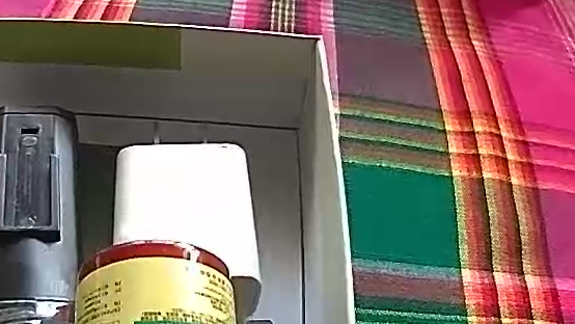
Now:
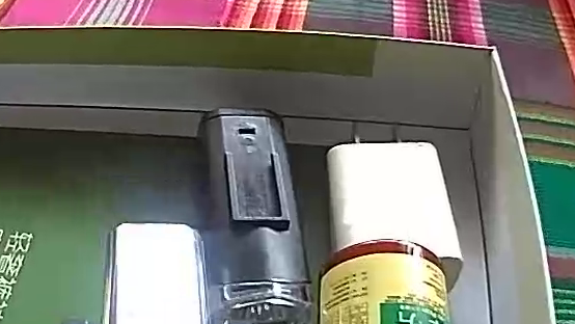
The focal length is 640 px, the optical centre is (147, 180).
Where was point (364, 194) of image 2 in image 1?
[148, 203]
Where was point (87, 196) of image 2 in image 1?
out of view
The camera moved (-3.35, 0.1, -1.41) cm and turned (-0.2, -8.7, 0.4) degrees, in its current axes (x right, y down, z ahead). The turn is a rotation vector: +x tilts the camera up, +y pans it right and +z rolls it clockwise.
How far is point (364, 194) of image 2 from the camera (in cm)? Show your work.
Same point in image 1: (148, 203)
Lens distortion: too large to triangulate
Estimated depth ≈ 15.7 cm
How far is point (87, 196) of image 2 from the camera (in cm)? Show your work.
Same point in image 1: out of view, so can't triangulate
Estimated depth ≈ 19.8 cm
